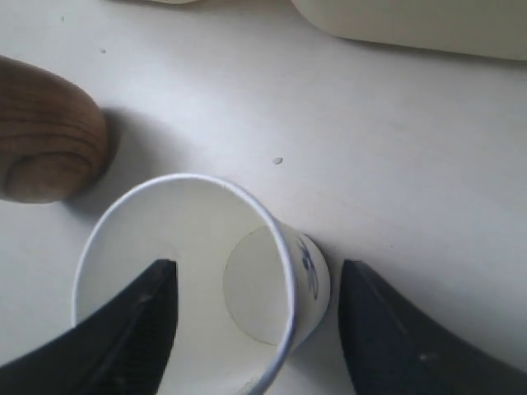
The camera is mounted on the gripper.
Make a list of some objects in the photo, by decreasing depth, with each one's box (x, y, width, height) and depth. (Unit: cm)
- brown wooden object: [0, 56, 109, 146]; 20.4 cm
- white cup: [72, 174, 258, 221]; 19.7 cm
- beige plastic object: [292, 0, 235, 60]; 14.2 cm

